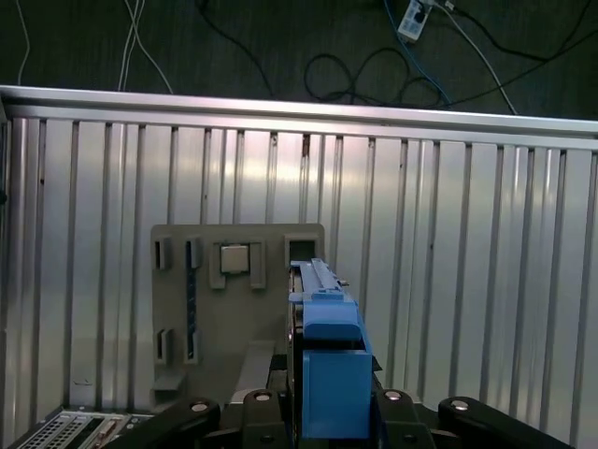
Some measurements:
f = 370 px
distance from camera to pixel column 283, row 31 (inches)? 49.8 inches
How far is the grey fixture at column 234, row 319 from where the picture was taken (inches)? 17.6 inches
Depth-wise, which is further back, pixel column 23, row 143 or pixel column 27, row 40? Pixel column 27, row 40
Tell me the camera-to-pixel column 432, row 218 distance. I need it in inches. 18.1 inches
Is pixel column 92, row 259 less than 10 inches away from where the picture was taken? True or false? False
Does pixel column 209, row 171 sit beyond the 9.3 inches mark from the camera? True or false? True
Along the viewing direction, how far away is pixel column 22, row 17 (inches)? 50.0 inches
